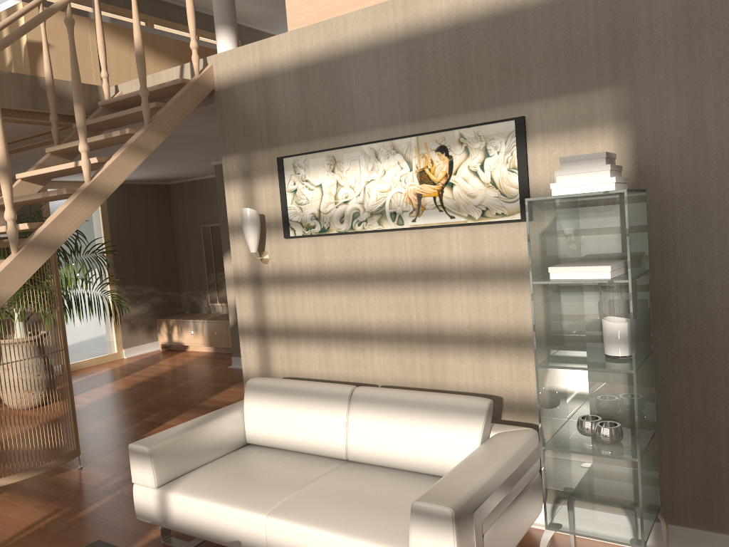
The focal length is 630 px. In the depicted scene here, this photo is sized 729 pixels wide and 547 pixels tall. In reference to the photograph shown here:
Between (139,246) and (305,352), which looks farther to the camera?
(139,246)

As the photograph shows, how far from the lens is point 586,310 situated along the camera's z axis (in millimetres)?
2626

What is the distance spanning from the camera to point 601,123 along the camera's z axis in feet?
9.11

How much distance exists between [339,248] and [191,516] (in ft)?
5.24

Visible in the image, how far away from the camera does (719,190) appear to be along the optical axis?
2557mm

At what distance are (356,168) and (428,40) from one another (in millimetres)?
763

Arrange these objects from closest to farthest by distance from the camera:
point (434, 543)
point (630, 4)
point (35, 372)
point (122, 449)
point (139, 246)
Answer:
point (434, 543)
point (630, 4)
point (122, 449)
point (35, 372)
point (139, 246)

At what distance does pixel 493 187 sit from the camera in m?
3.07

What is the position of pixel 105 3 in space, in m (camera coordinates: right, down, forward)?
(-3.50, -3.65, 8.52)

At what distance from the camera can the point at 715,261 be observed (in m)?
2.59

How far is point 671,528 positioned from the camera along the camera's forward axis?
9.15ft

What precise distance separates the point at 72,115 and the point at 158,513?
2.83 metres

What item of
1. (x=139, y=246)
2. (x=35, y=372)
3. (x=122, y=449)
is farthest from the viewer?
(x=139, y=246)

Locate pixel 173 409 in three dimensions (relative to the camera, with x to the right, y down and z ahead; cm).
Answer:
(-177, 125, 583)

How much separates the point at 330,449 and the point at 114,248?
6.37 metres

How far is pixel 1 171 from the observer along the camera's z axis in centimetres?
294

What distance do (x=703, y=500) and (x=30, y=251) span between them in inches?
128

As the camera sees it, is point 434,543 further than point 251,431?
No

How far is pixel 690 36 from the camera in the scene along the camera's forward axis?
2.55m

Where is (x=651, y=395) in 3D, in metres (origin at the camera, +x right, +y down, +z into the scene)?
(1.12, 0.47, 2.45)

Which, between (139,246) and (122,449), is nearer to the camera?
(122,449)

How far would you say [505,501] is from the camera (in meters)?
2.51

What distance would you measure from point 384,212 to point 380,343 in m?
0.74
